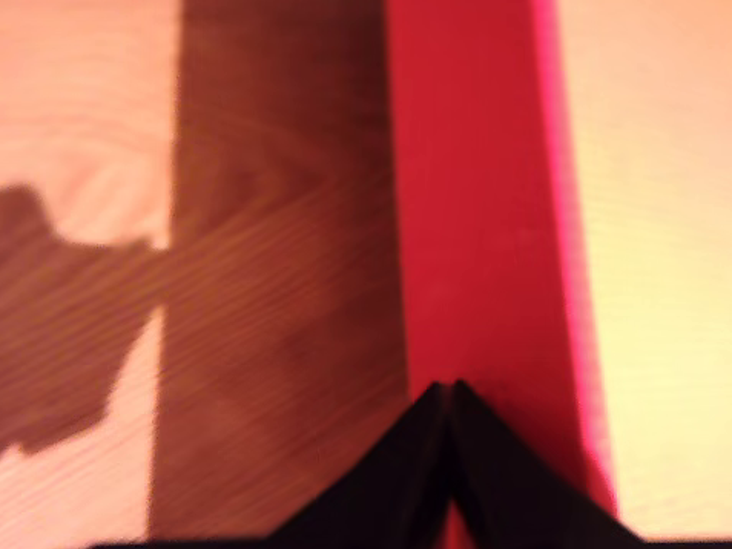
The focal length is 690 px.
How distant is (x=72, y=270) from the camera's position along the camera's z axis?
0.687 ft

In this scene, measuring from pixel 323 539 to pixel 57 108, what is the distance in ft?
0.569

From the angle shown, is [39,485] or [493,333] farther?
[39,485]

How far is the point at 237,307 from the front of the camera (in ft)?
0.797

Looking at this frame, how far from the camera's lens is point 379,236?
291 mm

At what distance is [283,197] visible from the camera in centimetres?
26.0

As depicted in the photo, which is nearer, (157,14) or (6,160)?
(6,160)

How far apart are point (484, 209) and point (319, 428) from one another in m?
0.151

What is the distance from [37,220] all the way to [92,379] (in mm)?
48

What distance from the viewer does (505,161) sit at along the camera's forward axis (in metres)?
0.129

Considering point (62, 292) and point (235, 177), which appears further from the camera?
point (235, 177)

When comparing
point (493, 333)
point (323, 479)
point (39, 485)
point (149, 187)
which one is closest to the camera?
point (493, 333)

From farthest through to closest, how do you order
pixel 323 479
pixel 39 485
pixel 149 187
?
pixel 323 479 → pixel 149 187 → pixel 39 485

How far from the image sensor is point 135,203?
0.731 feet

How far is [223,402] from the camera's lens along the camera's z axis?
23.6 cm

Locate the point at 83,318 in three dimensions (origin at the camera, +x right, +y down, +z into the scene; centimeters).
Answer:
(-8.1, 1.2, 21.0)

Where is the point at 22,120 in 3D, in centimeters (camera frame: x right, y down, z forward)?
(-9.5, -4.3, 20.4)

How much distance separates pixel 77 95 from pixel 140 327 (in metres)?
0.071

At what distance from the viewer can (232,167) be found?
0.246 metres

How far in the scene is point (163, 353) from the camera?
0.224m

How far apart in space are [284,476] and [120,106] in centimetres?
13.4

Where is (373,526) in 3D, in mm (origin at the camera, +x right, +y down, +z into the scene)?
(1, 30, 83)

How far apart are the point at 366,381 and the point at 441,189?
0.147 m
